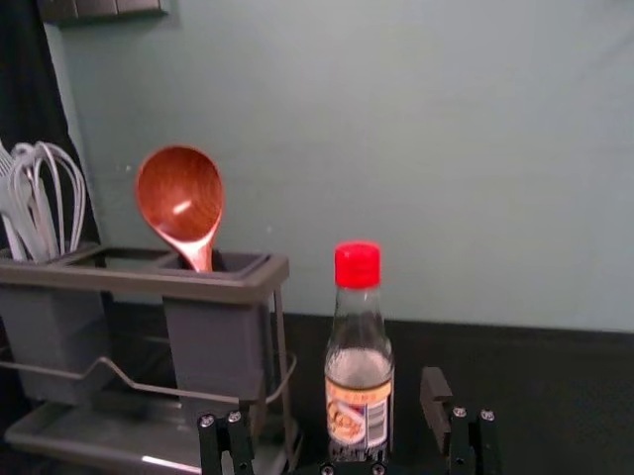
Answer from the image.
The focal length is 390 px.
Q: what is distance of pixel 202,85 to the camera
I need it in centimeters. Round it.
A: 78 cm, roughly.
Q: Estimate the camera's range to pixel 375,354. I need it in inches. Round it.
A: I'd say 10 in.
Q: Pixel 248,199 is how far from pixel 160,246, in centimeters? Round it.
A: roughly 25 cm
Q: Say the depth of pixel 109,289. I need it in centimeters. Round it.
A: Estimated at 25 cm.
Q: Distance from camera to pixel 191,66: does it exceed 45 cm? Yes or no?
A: Yes
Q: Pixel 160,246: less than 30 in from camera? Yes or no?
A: No
